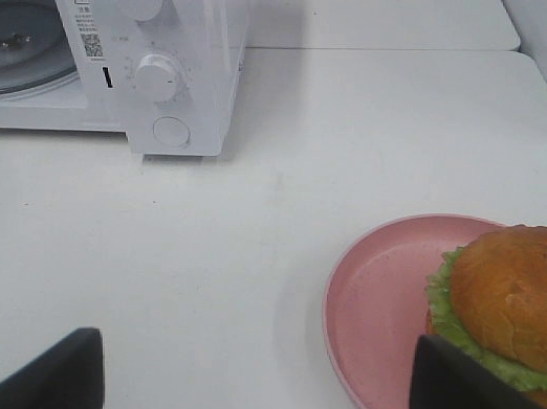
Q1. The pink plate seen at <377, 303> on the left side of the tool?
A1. No

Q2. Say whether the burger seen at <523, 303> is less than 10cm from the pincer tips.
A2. No

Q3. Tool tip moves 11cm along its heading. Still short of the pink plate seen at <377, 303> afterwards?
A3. Yes

